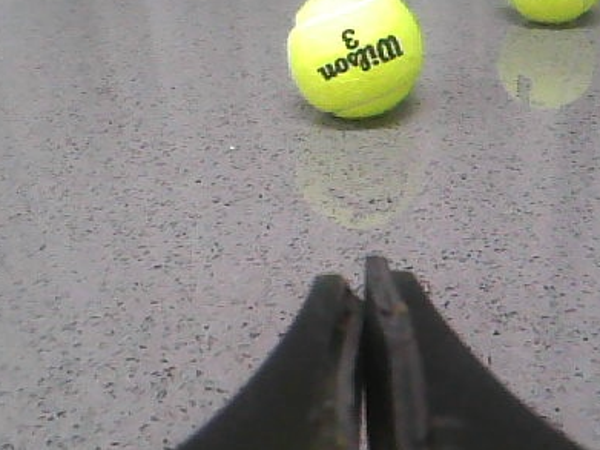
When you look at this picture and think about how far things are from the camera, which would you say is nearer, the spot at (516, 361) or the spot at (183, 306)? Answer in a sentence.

The spot at (516, 361) is nearer the lens.

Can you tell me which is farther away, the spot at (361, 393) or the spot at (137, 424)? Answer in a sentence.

My answer is the spot at (137, 424).

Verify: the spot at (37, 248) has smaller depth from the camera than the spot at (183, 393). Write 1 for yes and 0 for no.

0

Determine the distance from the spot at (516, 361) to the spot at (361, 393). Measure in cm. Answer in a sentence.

The distance is about 12.7 centimeters.

